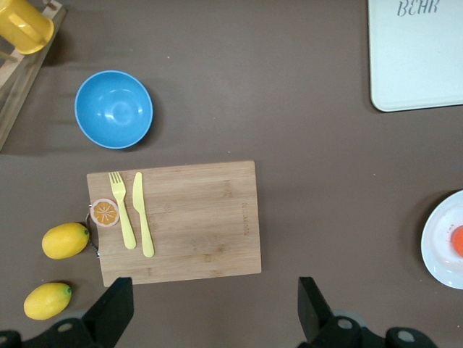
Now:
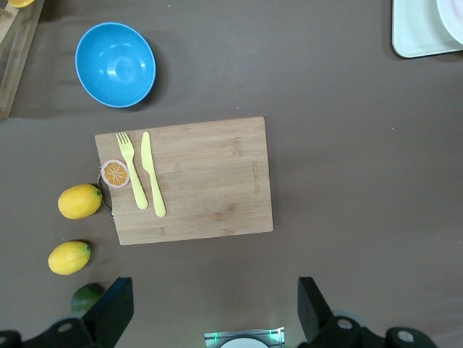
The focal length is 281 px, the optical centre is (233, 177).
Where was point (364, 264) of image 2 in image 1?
[352, 308]
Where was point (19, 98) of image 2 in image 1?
[13, 136]
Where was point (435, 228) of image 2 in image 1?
[418, 271]
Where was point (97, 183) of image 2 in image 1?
[85, 221]
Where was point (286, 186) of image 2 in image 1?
[274, 228]
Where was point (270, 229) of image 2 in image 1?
[259, 271]
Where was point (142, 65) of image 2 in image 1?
[140, 109]
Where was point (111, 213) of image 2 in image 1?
[97, 253]
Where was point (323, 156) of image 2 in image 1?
[310, 200]
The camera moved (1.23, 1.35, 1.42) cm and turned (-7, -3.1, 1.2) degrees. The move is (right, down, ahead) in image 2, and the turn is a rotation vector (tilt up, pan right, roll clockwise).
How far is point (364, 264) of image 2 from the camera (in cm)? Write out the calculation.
Same point in image 1: (352, 308)
Lens distortion: small
Corrected for the turn = (352, 308) rotated by (7, 3.1, -1.2) degrees = (367, 268)
Disparity in y = 268 - 264 = 4 px, too small to triangulate
Depth by eye ~ 62.4 cm
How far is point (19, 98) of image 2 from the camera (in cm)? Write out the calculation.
Same point in image 1: (13, 136)
Lens distortion: small
Corrected for the turn = (13, 136) rotated by (7, 3.1, -1.2) degrees = (31, 107)
Disparity in x = 31 - 19 = 12 px
Pixels from centre = 31 - 233 = -202 px
Depth = (focal length * move right - pixels from centre * move ahead) / disparity = (281 * 1.23 - (-202) * 1.42) / 12 = (345.63 - (-286.84)) / 12 = 632.47 / 12 = 52.7 cm
